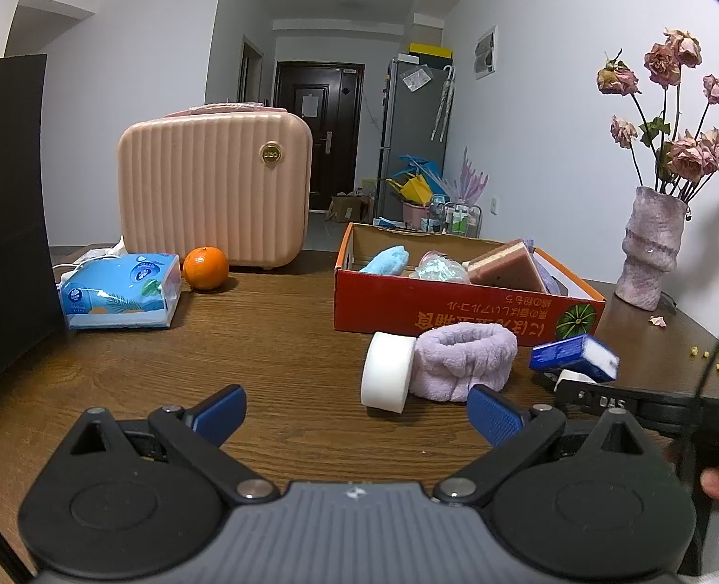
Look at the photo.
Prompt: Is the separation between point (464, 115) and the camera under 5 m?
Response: yes

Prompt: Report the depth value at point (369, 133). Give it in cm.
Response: 437.9 cm

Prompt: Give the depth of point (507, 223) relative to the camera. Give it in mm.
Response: 1655 mm

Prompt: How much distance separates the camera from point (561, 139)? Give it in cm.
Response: 113.8 cm

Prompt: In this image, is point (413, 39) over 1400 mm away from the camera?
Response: yes

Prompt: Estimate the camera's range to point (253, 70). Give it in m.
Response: 3.273 m

